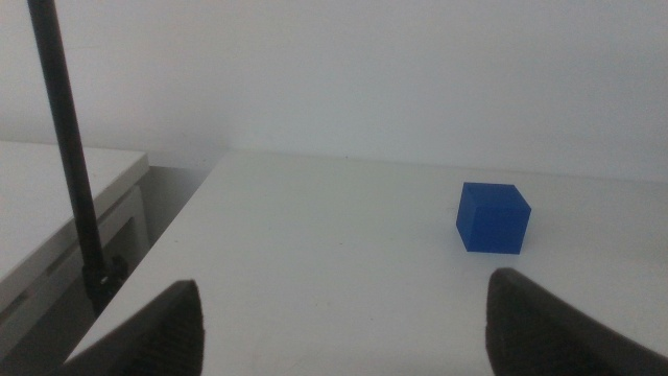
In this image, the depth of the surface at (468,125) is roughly 0.623 m.
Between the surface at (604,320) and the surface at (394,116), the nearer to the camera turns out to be the surface at (604,320).
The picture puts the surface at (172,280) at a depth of 0.410 m.
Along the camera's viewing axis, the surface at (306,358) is 0.336 m out.
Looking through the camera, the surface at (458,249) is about 0.471 m away.
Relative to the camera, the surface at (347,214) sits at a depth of 0.525 m.
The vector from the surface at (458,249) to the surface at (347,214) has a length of 0.126 m.
